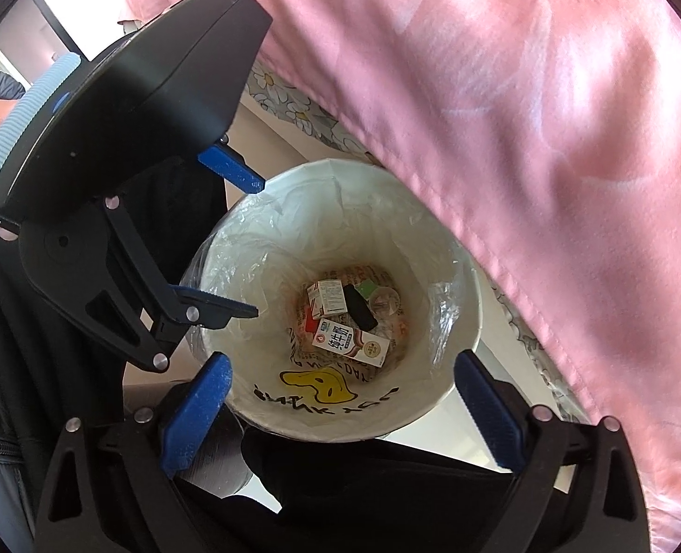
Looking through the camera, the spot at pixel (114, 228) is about 85 mm away.
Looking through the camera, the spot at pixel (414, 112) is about 100 mm away.
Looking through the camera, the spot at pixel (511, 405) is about 69 mm away.
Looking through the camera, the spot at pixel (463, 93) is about 75 mm away.
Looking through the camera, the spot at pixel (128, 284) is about 96 mm away.
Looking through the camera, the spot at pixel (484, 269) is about 118 mm away.
